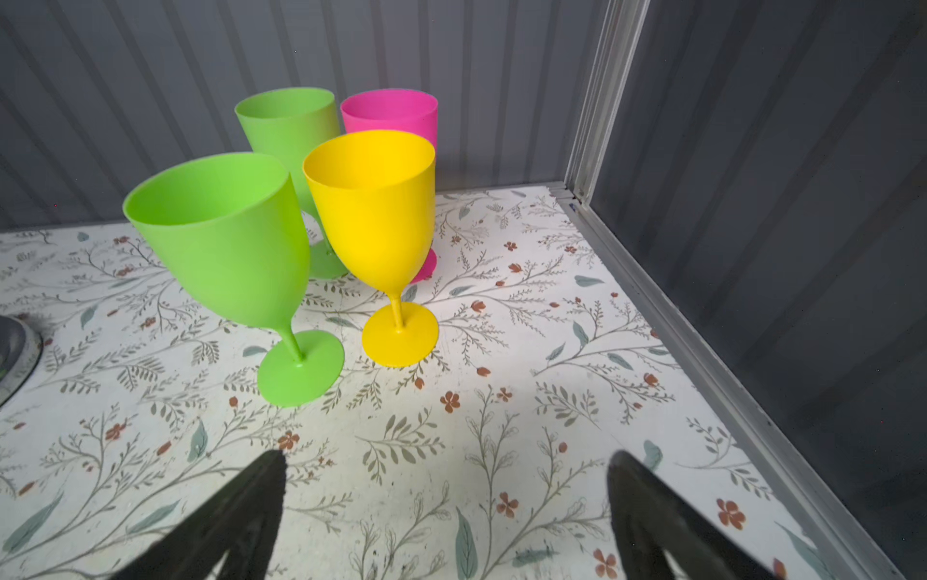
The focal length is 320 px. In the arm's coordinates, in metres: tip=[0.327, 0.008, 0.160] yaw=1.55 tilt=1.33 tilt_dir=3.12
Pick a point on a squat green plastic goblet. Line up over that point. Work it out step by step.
Squat green plastic goblet: pixel (230, 220)
Where the gripper would land: (442, 579)
Error right in the picture: about -0.105 m
Error up in the picture: about 0.105 m
Picture right, in the arm's axes = (cos(yaw), sin(yaw)) = (cos(1.55), sin(1.55)) = (0.021, 1.000)
Picture up, in the arm's axes = (-sin(yaw), cos(yaw)) = (-1.000, 0.021)
Move = error right * picture right + error up * picture up = -0.105 * (0.021, 1.000) + 0.105 * (-1.000, 0.021) = (-0.107, -0.103) m
Goal = tip + move = (0.327, 0.008) + (-0.107, -0.103) = (0.220, -0.095) m
Length of the move = sqrt((-0.107)^2 + (-0.103)^2) = 0.149 m
Lined up already (within 0.02 m)? 0.149 >= 0.02, so no
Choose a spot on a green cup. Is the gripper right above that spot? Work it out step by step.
Green cup: pixel (301, 131)
Where the gripper would land: (442, 579)
Error right in the picture: about -0.117 m
Error up in the picture: about 0.246 m
Picture right, in the arm's axes = (cos(yaw), sin(yaw)) = (cos(1.55), sin(1.55)) = (0.021, 1.000)
Picture up, in the arm's axes = (-sin(yaw), cos(yaw)) = (-1.000, 0.021)
Move = error right * picture right + error up * picture up = -0.117 * (0.021, 1.000) + 0.246 * (-1.000, 0.021) = (-0.248, -0.112) m
Goal = tip + move = (0.327, 0.008) + (-0.248, -0.112) = (0.079, -0.104) m
Length of the move = sqrt((-0.248)^2 + (-0.112)^2) = 0.272 m
Lined up (within 0.02 m)? 0.272 >= 0.02, so no
